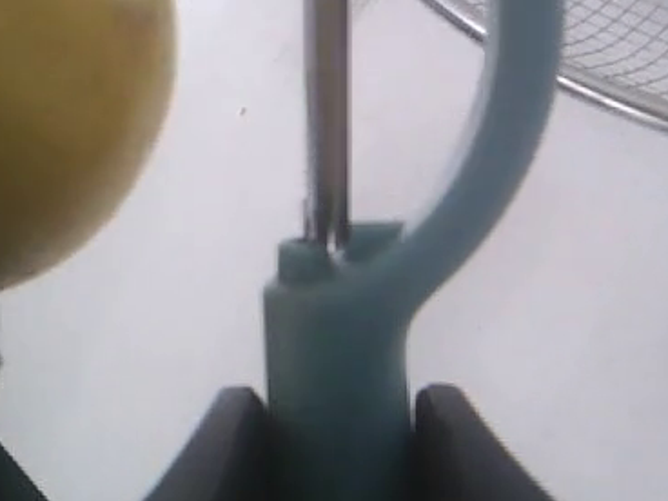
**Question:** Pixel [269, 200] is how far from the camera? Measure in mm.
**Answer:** 348

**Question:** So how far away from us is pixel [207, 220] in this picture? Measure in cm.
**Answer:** 36.4

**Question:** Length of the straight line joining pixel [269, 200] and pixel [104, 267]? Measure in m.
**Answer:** 0.092

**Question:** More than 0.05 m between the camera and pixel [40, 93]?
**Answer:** yes

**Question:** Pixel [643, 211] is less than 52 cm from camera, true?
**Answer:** yes

